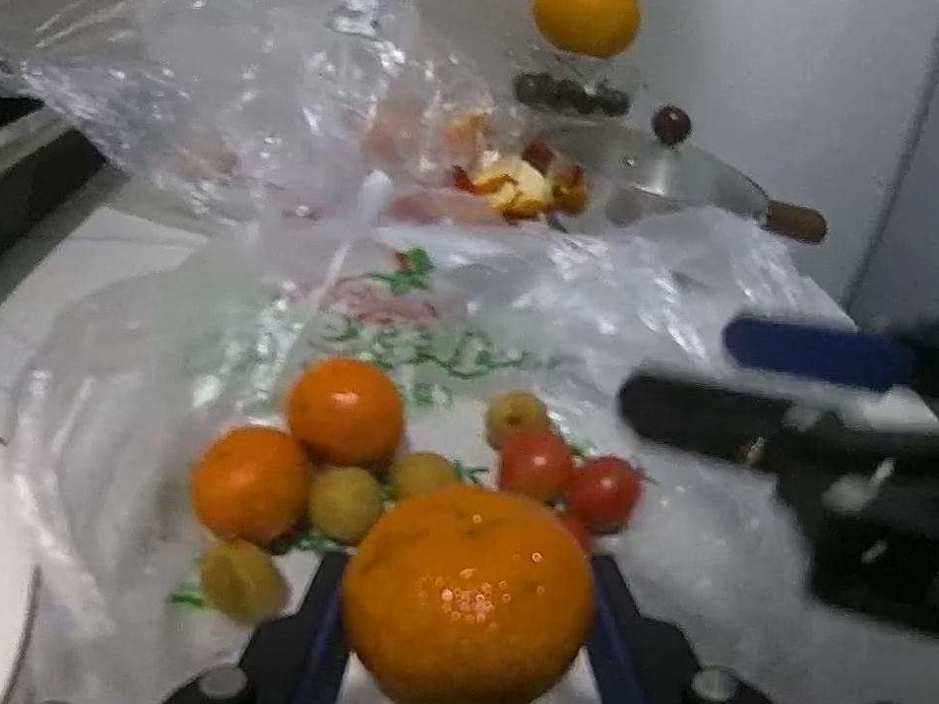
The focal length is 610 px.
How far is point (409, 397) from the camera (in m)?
0.257
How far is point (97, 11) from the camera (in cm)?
34.2
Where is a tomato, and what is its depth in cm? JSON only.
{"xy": [606, 487], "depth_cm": 21.0}
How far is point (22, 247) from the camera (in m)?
0.333
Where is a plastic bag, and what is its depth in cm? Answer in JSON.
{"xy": [262, 61], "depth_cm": 29.0}
